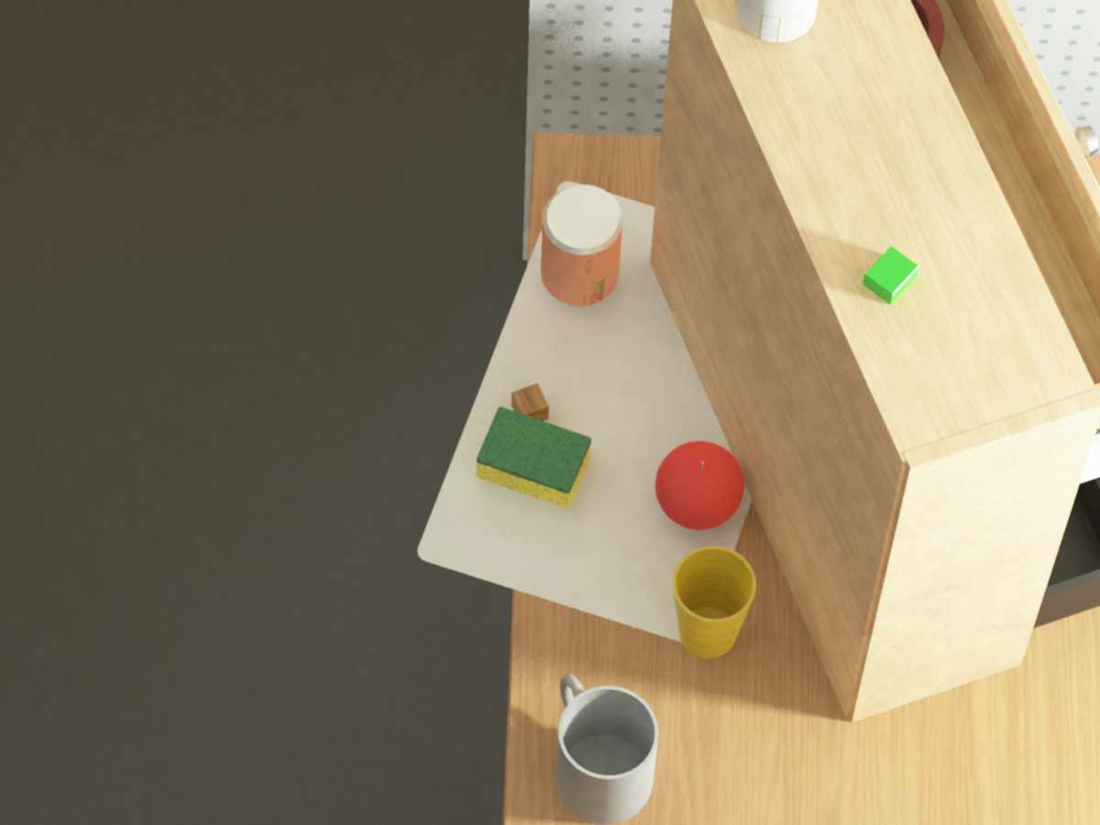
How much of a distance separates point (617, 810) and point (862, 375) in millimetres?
552

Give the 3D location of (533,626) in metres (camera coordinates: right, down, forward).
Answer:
(-0.015, 0.194, 3.613)

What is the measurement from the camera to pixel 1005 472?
318.5 centimetres

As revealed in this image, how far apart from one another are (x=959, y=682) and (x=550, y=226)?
1.837 feet

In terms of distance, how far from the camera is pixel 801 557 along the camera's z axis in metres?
3.551

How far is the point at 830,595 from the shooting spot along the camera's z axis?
348.9 centimetres

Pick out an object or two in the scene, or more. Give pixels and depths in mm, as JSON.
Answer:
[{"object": "can", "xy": [581, 245], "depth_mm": 3664}, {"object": "cup", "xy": [712, 599], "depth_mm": 3606}]

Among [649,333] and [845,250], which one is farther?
[649,333]

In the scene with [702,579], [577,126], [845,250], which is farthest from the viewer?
[577,126]

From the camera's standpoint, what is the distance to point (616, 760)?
11.654 ft

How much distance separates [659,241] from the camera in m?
3.711

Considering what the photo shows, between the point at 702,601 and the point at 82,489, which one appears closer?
the point at 702,601

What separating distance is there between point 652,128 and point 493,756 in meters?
0.704

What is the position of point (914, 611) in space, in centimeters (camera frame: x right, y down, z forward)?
(30.9, 16.9, 338.7)

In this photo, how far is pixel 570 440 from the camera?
3654 millimetres

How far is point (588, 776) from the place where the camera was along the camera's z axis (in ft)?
11.270

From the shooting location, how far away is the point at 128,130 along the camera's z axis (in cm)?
467.5

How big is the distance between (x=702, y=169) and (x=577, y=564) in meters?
0.411
